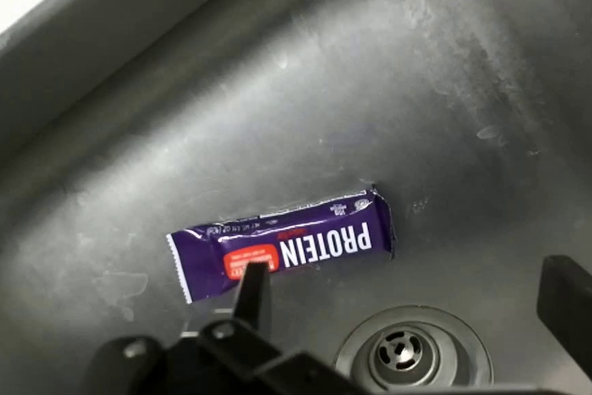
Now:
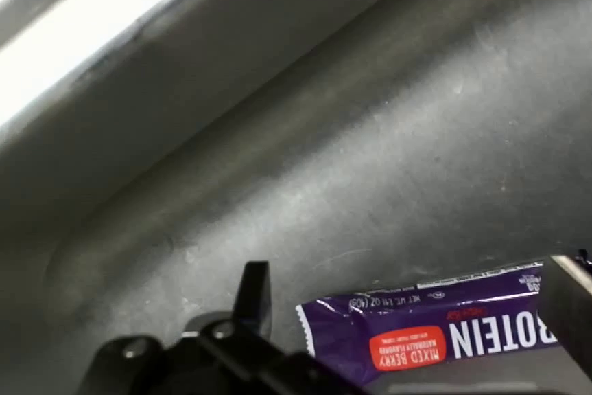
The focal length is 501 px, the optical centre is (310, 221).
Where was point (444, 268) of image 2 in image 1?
[279, 201]
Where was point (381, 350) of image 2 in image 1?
[232, 264]
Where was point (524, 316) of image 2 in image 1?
[332, 234]
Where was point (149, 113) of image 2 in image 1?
[25, 90]
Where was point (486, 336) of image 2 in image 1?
[306, 250]
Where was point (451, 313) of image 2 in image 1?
[281, 234]
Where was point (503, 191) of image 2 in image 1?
[321, 142]
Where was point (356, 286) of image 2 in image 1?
[214, 218]
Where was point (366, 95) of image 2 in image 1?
[212, 69]
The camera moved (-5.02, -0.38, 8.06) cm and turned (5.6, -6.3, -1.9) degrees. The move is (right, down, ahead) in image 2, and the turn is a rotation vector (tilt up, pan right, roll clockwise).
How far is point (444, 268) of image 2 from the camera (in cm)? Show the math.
Match in image 1: (279, 201)
Lens distortion: small
Without the rotation = (279, 201) rotated by (-5.6, 6.3, 1.9) degrees = (334, 250)
Parallax in x = 334 − 444 = -110 px
Pixels from centre = 334 − 310 = 24 px
Depth = (focal length × move right − pixels from centre × move ahead) ÷ parallax = (501 × (-5.02) − 24 × 8.06) ÷ (-110) = (-2515.02 − 193.44) ÷ (-110) = -2708.46 ÷ (-110) = 24.6 cm
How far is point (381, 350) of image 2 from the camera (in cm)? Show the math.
Match in image 1: (232, 264)
Lens distortion: small
Without the rotation = (232, 264) rotated by (-5.6, 6.3, 1.9) degrees = (285, 311)
Parallax in x = 285 − 381 = -96 px
Pixels from centre = 285 − 310 = -25 px
Depth = (focal length × move right − pixels from centre × move ahead) ÷ parallax = (501 × (-5.02) − (-25) × 8.06) ÷ (-96) = (-2515.02 − (-201.5)) ÷ (-96) = -2313.52 ÷ (-96) = 24.1 cm
